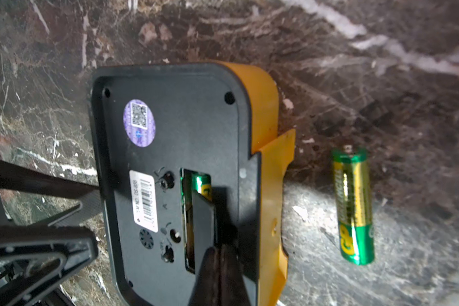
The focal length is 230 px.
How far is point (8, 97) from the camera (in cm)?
27.8
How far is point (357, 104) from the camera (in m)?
0.099
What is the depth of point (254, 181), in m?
0.083
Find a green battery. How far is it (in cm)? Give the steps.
Position in the image: (348, 158)
Endpoints: (349, 144), (359, 265)
Size in pixels = √((359 − 349)² + (265 − 144)²) = 121 px
True size ≈ 5.0 cm
Distance from the camera = focal length × true size / size in pixels = 230 × 5.0 / 121 = 9.5 cm
